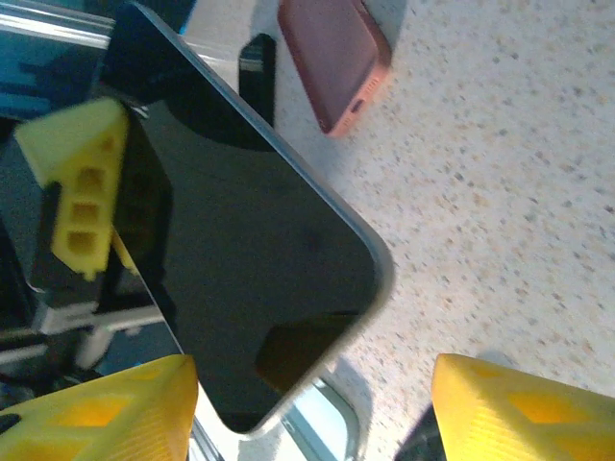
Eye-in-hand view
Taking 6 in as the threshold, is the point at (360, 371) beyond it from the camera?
yes
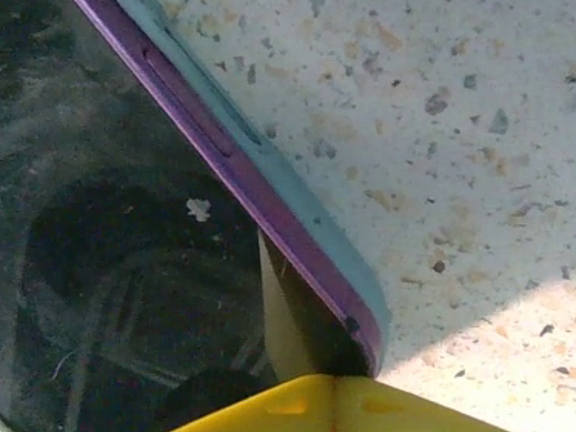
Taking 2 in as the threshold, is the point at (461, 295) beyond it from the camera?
yes
